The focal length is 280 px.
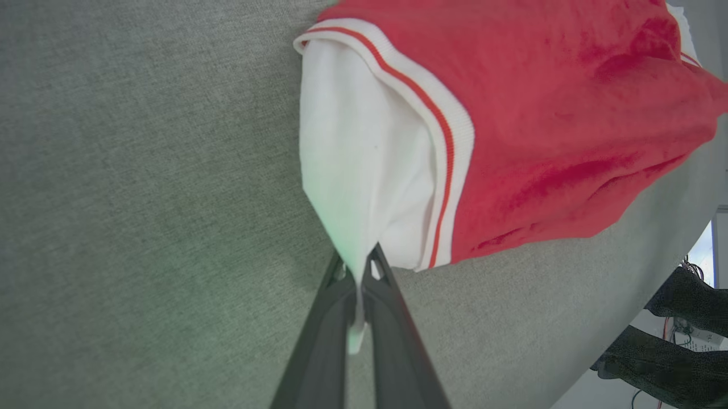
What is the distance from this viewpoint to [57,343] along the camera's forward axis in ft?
0.372

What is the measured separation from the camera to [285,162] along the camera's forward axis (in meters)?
0.149

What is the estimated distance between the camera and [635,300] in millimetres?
332

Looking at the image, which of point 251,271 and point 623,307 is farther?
point 623,307

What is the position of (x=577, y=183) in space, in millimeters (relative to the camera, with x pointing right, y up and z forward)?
(168, 11, 212)

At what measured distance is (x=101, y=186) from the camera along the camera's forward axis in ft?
0.395

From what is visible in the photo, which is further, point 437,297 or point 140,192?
point 437,297

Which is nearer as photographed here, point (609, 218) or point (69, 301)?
point (69, 301)

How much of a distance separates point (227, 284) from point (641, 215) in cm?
42.9

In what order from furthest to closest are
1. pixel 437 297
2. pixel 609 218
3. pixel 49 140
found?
pixel 609 218
pixel 437 297
pixel 49 140

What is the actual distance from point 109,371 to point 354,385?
122mm

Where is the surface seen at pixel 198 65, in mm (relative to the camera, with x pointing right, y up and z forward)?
(-81, 65, 136)

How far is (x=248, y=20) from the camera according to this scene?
145mm

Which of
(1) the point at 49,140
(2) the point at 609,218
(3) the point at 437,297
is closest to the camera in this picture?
(1) the point at 49,140

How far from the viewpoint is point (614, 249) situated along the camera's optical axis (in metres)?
0.289

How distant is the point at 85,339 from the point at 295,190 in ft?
0.377

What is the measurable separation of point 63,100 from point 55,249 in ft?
0.215

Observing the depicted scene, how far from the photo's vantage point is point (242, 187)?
14.1 centimetres

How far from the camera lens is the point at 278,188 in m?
0.147

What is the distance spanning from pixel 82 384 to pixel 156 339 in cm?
3.5

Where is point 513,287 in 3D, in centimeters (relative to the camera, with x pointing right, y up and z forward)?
(12.0, -7.1, 21.8)

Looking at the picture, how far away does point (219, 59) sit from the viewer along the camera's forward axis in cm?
13.9

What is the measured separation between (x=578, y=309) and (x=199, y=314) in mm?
327
